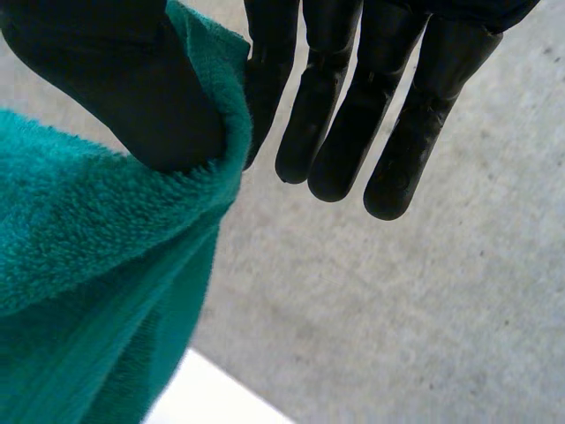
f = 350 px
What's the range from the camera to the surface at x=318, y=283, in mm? 665
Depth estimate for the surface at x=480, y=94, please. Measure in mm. 634
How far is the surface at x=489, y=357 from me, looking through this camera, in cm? 63.1
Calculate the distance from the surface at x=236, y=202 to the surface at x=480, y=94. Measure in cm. 49.8
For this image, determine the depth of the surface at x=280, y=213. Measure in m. 0.672
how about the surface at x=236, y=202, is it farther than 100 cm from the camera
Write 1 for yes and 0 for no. 0
